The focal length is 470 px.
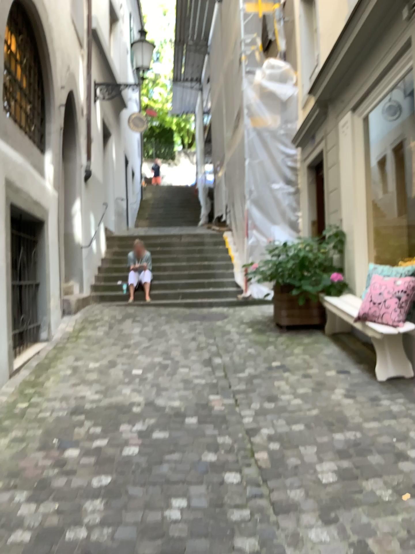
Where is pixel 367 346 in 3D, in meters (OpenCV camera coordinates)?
(1.50, 0.67, 4.39)

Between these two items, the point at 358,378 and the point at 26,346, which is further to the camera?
the point at 26,346

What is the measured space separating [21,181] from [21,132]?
48 cm

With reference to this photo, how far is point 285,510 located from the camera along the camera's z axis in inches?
84.1

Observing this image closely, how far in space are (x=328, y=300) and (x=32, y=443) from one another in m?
2.98

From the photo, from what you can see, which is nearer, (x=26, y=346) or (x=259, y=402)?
(x=259, y=402)

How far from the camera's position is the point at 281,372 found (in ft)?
13.3

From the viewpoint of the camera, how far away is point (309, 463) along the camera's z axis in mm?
2512

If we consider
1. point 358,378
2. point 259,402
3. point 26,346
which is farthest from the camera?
point 26,346

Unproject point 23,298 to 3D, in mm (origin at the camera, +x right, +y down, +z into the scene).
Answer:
(-1814, 228, 4570)

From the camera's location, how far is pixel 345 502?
216 centimetres

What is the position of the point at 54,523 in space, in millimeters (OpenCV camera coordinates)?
(-675, 1085, 2035)

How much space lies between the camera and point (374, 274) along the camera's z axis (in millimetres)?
3941

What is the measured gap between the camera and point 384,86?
4.23 metres

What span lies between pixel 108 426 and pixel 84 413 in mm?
303

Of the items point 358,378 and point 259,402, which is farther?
point 358,378

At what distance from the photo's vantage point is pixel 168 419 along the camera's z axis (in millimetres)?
3135

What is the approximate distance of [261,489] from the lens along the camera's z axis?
231cm

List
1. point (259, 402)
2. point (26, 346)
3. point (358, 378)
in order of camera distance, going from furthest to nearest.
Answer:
point (26, 346)
point (358, 378)
point (259, 402)

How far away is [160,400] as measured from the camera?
11.5 ft

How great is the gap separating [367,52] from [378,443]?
3.46 m

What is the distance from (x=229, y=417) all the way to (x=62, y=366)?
1.96m

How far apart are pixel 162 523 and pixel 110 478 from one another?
48 centimetres
